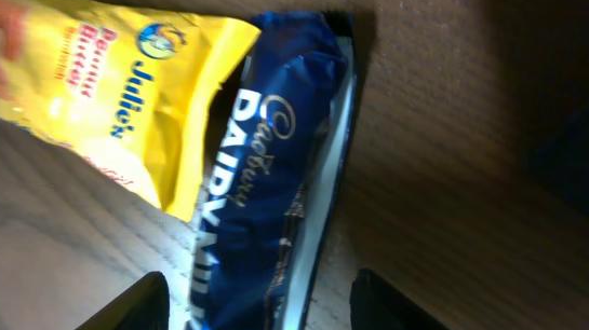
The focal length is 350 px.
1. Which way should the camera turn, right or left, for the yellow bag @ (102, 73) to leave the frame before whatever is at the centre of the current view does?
right
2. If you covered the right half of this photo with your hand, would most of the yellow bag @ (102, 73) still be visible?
yes
